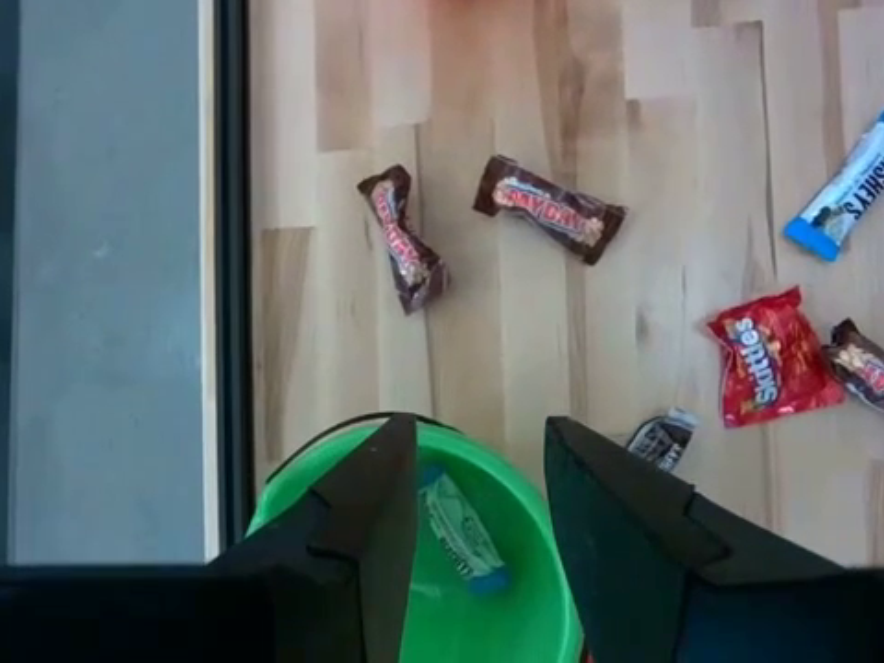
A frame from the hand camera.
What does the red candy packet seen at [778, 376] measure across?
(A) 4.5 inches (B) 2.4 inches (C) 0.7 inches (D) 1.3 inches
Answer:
(B)
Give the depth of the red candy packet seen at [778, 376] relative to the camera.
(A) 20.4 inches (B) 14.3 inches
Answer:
(B)
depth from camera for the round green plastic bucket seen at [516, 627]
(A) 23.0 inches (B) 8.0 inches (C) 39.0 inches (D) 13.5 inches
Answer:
(D)
